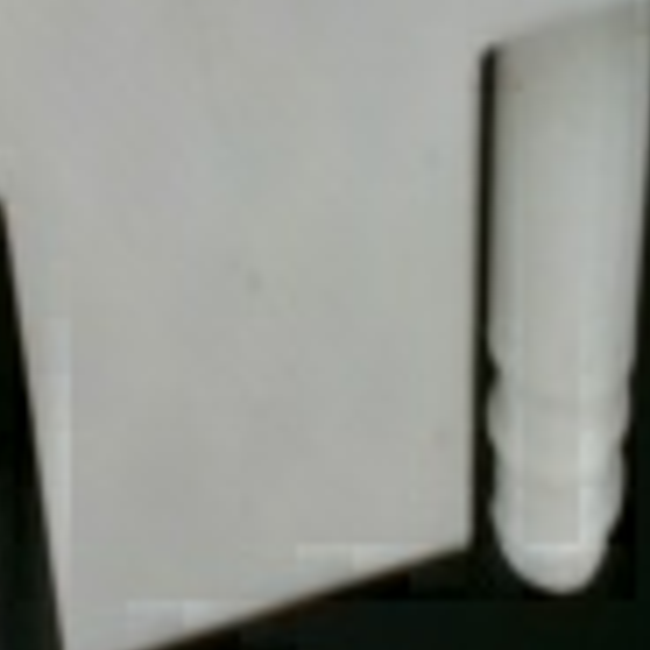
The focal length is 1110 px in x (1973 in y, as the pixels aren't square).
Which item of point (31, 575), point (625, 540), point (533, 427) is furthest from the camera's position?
point (625, 540)

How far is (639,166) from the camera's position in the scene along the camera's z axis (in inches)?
4.36

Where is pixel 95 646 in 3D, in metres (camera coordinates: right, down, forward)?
(-0.022, 0.017, 0.105)

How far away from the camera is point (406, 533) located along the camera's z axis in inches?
4.31

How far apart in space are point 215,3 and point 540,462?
0.05 m

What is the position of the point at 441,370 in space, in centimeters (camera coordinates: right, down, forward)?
(1.1, 0.2, 10.5)

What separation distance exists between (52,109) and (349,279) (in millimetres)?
28

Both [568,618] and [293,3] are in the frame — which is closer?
[293,3]

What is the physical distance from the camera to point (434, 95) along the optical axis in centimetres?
9.6

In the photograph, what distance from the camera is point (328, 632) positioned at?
15.3 centimetres

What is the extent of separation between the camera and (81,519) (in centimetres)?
10.0

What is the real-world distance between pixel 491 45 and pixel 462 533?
1.06 inches

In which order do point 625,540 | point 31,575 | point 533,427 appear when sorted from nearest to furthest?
point 533,427 < point 31,575 < point 625,540

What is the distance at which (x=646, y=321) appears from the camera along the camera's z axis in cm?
14.9

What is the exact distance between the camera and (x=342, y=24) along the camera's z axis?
0.300ft

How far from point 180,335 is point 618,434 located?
0.05m

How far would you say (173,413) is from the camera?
0.10 meters

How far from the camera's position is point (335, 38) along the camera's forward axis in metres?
0.09

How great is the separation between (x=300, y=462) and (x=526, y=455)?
2.7cm

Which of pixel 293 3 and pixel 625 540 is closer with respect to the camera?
pixel 293 3

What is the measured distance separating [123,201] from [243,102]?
11 mm

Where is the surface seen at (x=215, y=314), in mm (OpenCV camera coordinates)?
(-9, 0, 97)

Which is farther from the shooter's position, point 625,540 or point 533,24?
point 625,540
